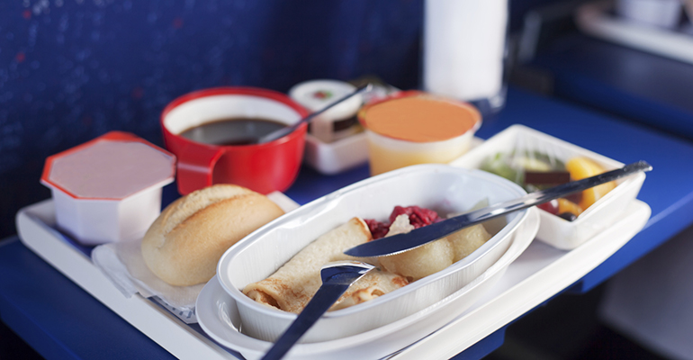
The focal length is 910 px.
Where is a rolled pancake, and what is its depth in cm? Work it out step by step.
Pixel: (310, 266)
Edges: (245, 293), (373, 259)
Size in pixels = √((373 − 245)² + (293 − 259)²) = 132 px
Real size ≈ 6.2 cm
Distance from the camera = focal length × real size ÷ size in pixels = 910 × 6.2 ÷ 132 = 42.7 cm
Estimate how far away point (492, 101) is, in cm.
68.1
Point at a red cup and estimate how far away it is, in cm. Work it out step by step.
Pixel: (233, 157)
Edges: (163, 130), (303, 147)
Size in pixels = √((303 − 163)² + (147 − 130)²) = 141 px
Real size ≈ 8.2 cm
Distance from the camera = focal length × real size ÷ size in pixels = 910 × 8.2 ÷ 141 = 52.9 cm
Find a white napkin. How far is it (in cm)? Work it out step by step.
Pixel: (146, 280)
Edges: (113, 283), (297, 206)
Size in pixels = √((297 − 113)² + (283 − 206)²) = 199 px
Real size ≈ 9.9 cm
Distance from the camera = focal length × real size ÷ size in pixels = 910 × 9.9 ÷ 199 = 45.3 cm
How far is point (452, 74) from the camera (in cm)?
65.9
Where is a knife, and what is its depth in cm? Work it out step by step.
Pixel: (484, 215)
Edges: (346, 253), (649, 164)
Size in pixels = √((649 − 346)² + (253 − 164)²) = 316 px
Real size ≈ 15.3 cm
Distance from the camera = focal length × real size ÷ size in pixels = 910 × 15.3 ÷ 316 = 44.1 cm
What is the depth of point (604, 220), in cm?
49.5
